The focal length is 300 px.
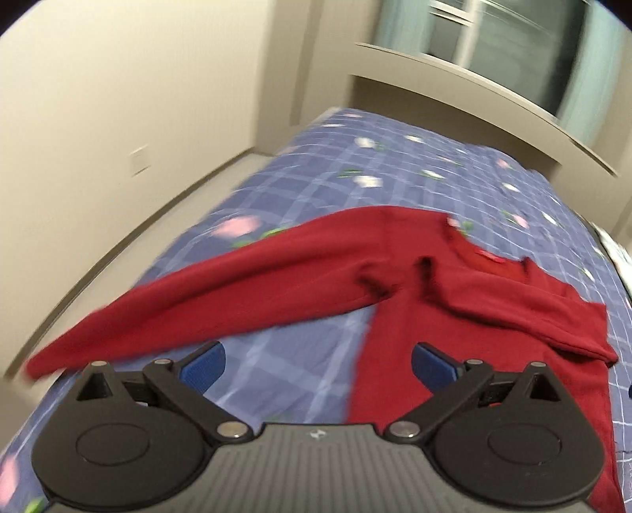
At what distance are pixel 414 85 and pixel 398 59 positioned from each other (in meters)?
0.18

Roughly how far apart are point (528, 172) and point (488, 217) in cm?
69.2

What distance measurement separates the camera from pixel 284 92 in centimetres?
151.8

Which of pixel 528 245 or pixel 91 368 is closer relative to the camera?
pixel 91 368

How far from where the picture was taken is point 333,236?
0.34 metres

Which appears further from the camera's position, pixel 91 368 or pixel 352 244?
pixel 352 244

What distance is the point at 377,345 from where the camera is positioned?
0.26 meters

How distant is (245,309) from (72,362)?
175mm

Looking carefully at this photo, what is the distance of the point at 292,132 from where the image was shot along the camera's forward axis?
1676 mm

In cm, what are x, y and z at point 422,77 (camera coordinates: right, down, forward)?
(56.3, -106.1, 125.8)

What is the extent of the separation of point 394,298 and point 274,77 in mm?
1718

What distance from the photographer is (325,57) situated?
1.32 m

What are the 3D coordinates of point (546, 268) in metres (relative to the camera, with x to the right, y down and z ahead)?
(0.460, -0.010, 0.460)

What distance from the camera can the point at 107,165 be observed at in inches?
31.32

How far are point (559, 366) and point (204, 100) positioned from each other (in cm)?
154.8

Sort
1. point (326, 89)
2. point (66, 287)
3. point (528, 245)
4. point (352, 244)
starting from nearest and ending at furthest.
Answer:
point (352, 244) < point (528, 245) < point (66, 287) < point (326, 89)

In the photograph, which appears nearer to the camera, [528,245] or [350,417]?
[350,417]

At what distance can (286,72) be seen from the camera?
143.4 centimetres

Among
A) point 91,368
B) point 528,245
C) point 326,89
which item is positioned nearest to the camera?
point 91,368

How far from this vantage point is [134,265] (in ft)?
3.27

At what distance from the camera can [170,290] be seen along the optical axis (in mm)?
242

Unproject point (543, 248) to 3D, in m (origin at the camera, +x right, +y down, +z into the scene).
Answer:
(0.506, -0.057, 0.516)

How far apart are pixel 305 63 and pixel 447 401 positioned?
1.81 meters
